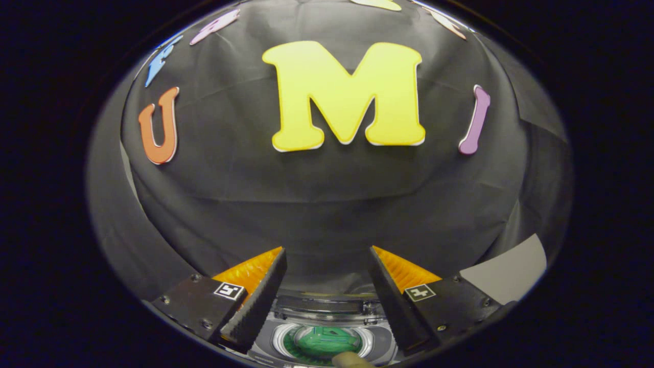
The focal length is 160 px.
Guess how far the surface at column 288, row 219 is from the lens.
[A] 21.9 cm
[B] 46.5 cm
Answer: B
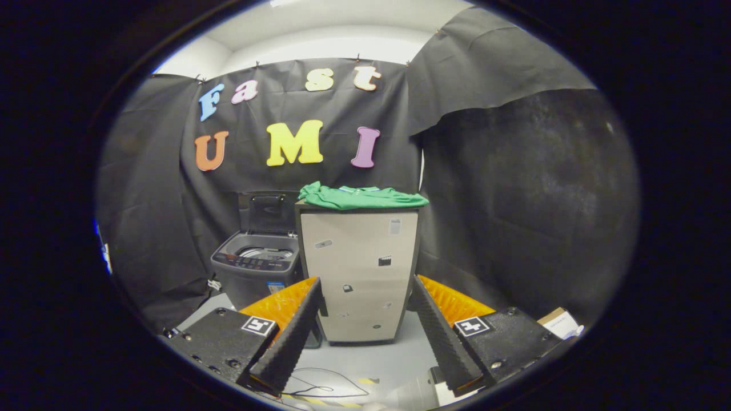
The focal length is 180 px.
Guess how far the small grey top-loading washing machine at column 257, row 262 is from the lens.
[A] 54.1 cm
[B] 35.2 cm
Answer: A
